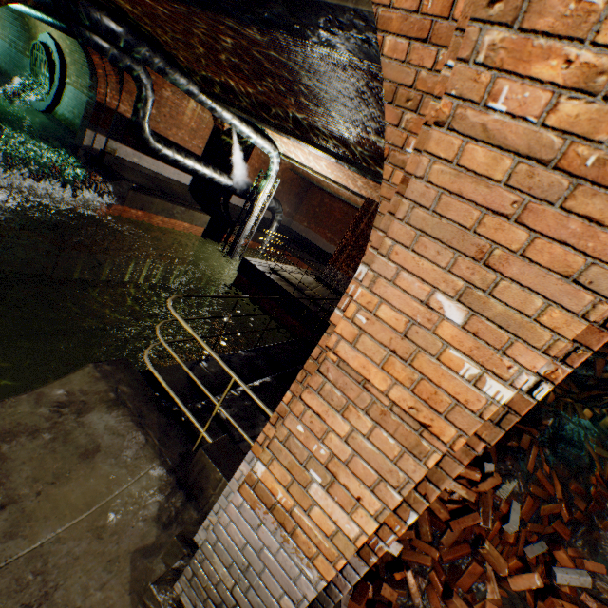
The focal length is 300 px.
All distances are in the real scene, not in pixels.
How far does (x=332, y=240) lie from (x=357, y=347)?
23.0 m

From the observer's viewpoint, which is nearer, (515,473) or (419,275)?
(419,275)

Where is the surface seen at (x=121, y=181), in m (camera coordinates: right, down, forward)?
(-7.03, -4.69, 11.68)

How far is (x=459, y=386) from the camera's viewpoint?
3.92 ft

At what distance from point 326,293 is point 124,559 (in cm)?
1084

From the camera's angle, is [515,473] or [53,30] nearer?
[515,473]

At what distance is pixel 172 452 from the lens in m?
3.06

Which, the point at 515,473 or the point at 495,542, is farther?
the point at 515,473

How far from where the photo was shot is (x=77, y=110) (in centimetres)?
1366

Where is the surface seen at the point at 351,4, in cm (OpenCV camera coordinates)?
(33, -209, 212)

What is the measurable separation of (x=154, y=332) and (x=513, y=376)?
14.5 metres

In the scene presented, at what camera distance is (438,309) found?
119 centimetres

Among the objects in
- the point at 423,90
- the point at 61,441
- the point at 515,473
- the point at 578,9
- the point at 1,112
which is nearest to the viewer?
the point at 578,9

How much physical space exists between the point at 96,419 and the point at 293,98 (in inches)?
267

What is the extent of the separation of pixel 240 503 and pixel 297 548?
0.41 metres

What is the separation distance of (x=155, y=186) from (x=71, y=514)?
1480 centimetres

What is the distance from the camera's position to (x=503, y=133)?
0.85m

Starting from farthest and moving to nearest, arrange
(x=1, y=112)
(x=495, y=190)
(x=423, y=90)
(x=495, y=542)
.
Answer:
(x=1, y=112), (x=495, y=542), (x=423, y=90), (x=495, y=190)

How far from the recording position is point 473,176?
95 centimetres

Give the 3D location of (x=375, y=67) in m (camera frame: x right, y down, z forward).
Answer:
(0.78, -2.55, 3.29)

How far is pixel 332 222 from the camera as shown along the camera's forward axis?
23766 millimetres

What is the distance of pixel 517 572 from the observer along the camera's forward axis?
10.6 feet

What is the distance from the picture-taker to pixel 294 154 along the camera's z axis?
13.3m
